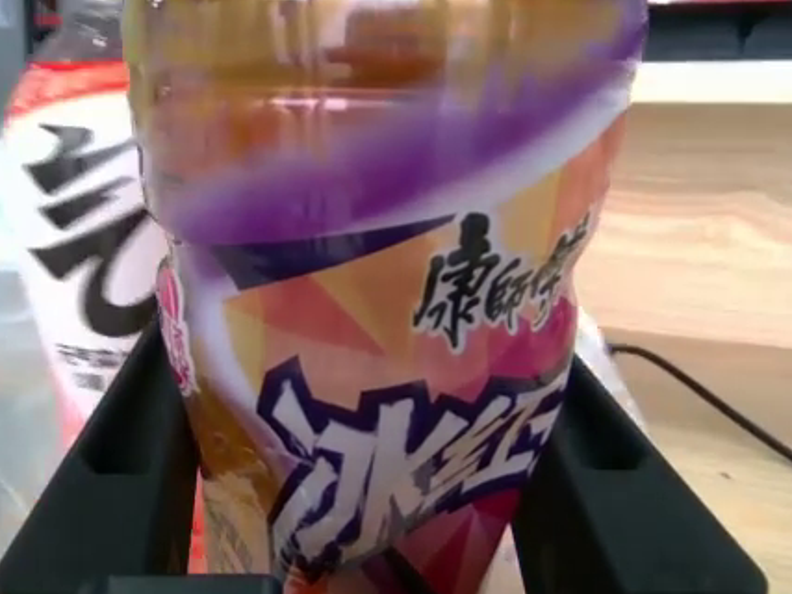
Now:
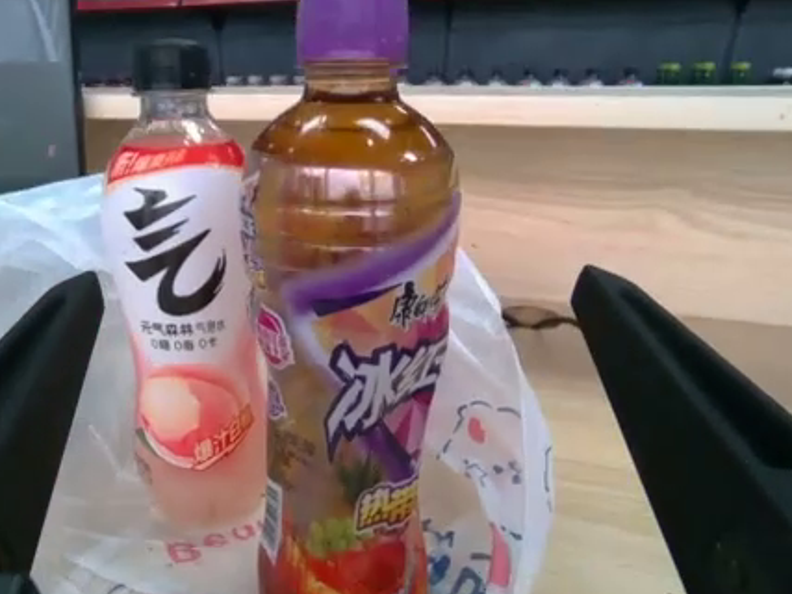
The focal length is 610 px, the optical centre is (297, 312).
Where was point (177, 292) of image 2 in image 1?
[112, 299]
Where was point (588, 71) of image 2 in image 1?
hidden
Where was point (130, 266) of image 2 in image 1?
[38, 255]
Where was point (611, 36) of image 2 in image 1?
hidden
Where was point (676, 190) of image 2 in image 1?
[756, 193]
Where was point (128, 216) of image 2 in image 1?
[33, 171]
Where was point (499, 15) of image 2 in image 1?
hidden
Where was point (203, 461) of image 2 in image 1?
hidden
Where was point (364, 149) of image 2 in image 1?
out of view
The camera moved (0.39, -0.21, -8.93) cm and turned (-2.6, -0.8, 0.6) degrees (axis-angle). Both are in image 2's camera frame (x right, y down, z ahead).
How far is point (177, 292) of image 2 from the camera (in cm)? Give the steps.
Match in image 1: (112, 299)
Lens distortion: small
Without the rotation = (112, 299) rotated by (2.6, 0.8, -0.6) degrees = (121, 273)
Shift in x = 121 − 177 = -56 px
Pixels from centre = 121 − 297 = -176 px
Depth = (focal length × move right − pixels from centre × move ahead) ÷ shift = (610 × 0.39 − (-176) × (-8.93)) ÷ (-56) = (237.9 − 1571.68) ÷ (-56) = -1333.78 ÷ (-56) = 23.8 cm
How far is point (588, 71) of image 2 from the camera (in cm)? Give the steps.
Match in image 1: hidden, so can't triangulate
Depth ≈ 170.0 cm
